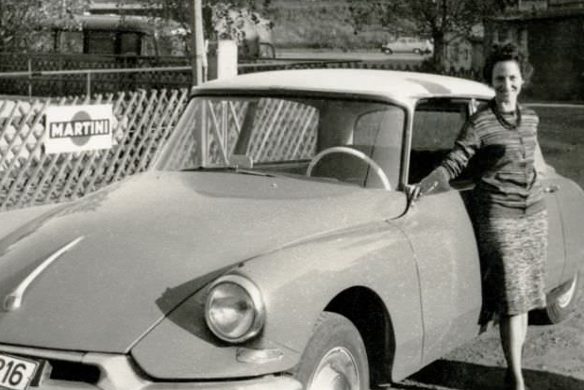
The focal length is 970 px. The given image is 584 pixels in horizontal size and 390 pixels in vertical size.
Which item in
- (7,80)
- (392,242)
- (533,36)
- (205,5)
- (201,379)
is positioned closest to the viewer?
(201,379)

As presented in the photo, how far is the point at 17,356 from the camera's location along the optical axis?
3.43m

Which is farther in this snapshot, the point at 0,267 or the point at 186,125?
the point at 186,125

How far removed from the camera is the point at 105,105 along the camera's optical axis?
8904 millimetres

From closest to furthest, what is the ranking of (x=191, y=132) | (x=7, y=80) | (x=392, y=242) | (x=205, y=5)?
(x=392, y=242)
(x=191, y=132)
(x=205, y=5)
(x=7, y=80)

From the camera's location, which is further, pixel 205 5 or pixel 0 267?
pixel 205 5

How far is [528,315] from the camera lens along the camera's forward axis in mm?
6088

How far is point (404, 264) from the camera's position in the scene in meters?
4.15

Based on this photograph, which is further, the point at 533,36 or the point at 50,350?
the point at 533,36

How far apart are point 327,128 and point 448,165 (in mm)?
600

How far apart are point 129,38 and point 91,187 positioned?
1715 centimetres

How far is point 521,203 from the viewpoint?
464 cm

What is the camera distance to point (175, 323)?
11.5 ft

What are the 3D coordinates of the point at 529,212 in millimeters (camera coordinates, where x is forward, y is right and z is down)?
(4668, 1133, 83)

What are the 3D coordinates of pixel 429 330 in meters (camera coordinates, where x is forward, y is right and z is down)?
(4.34, 0.61, 0.60)

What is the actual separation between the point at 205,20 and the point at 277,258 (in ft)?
60.7

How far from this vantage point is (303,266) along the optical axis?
12.0 feet

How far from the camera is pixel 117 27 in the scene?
26896 millimetres

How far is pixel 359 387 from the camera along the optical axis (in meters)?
3.93

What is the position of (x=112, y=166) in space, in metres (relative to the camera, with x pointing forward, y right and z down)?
(10.80, -2.00, -0.32)

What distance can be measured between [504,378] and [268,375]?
198cm

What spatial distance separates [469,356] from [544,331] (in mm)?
718

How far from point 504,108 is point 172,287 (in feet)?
6.43
